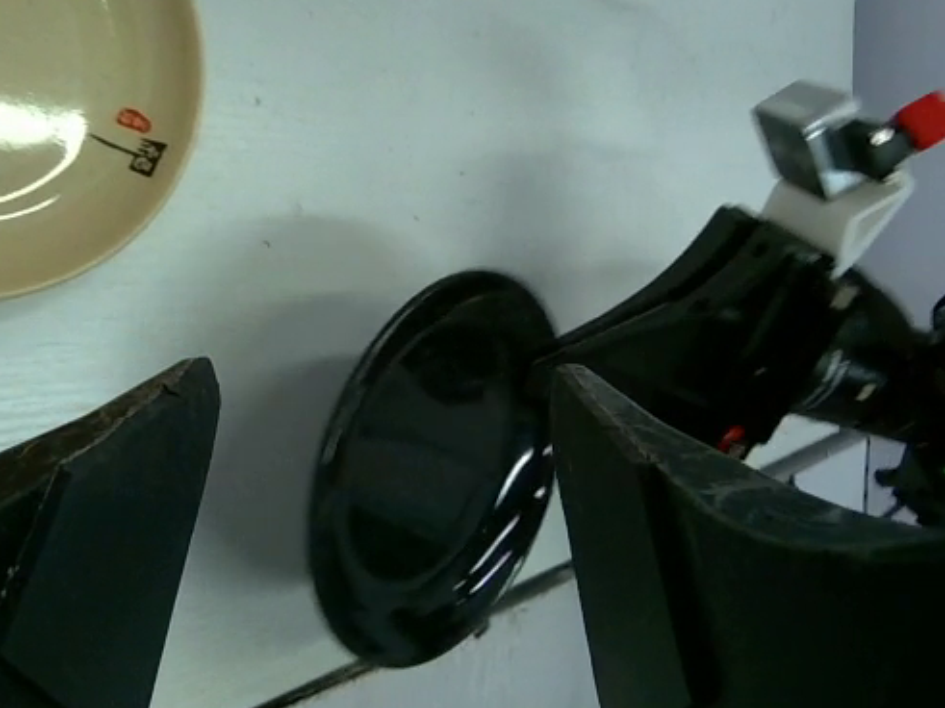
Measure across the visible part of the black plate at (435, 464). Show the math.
Physical span ~ 14.1 cm
Edge pixels: (372, 660), (501, 275)
Span in pixels = sqrt((501 - 372)**2 + (660 - 275)**2) = 406 px
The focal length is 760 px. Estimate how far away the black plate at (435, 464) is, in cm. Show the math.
Distance = focal length * physical span / span in pixels = 760 * 14.1 / 406 = 26.4 cm
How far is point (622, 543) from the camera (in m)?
0.097
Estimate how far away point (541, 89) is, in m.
0.408
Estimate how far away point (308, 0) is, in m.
0.305
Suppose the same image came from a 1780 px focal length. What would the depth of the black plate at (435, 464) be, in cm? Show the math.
Distance = focal length * physical span / span in pixels = 1780 * 14.1 / 406 = 61.8 cm
